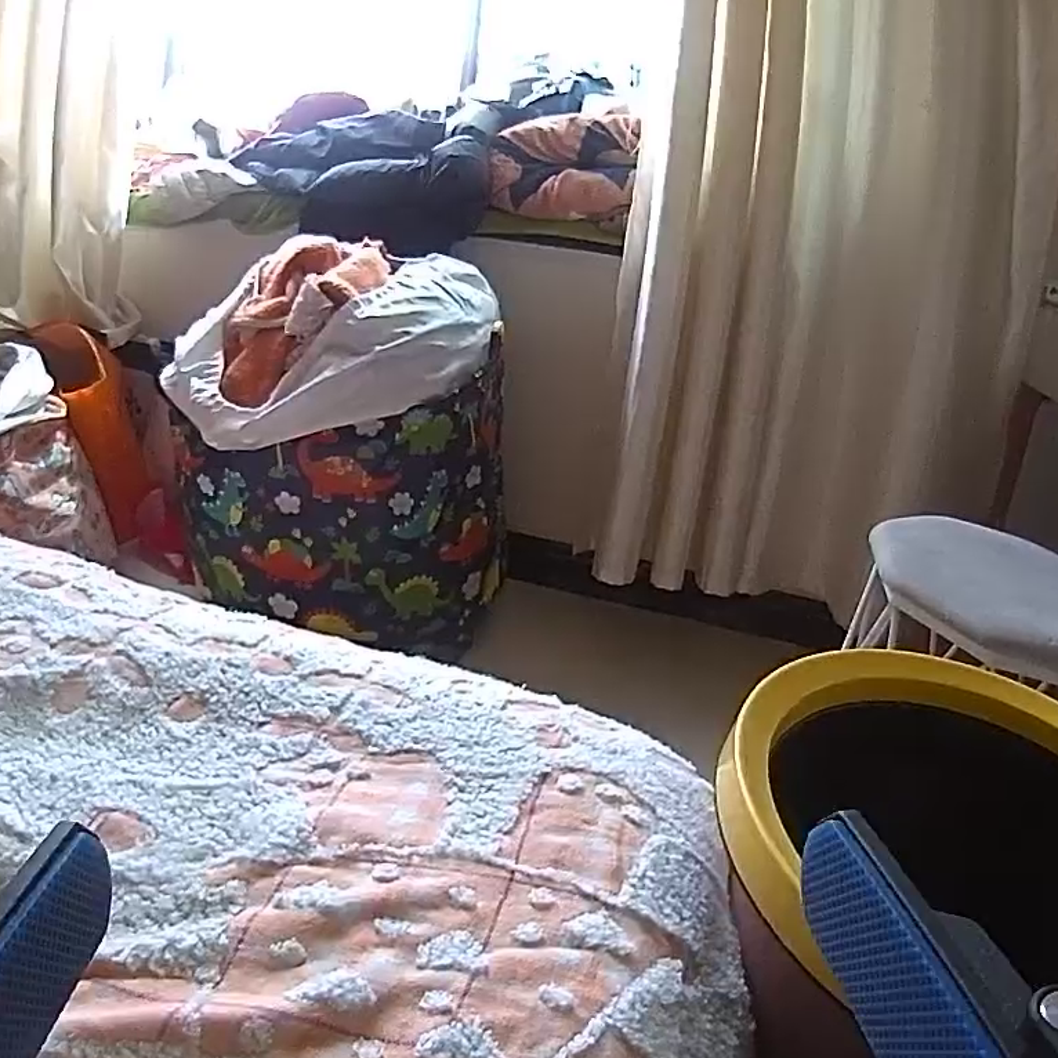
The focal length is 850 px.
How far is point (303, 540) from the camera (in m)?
1.233
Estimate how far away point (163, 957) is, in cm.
24.0
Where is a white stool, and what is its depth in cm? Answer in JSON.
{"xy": [995, 600], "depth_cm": 72.4}
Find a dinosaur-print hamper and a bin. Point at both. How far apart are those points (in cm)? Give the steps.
Dinosaur-print hamper: at (373, 531), depth ≈ 120.5 cm
Bin: at (1025, 823), depth ≈ 38.1 cm
Offset across the image ≈ 47.9 cm
Depth offset = 120.5 - 38.1 = 82.4 cm
Distance = √(offset across the image² + depth offset²) = √(47.9² + 82.4²) = 95.3 cm
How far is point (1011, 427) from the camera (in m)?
1.169
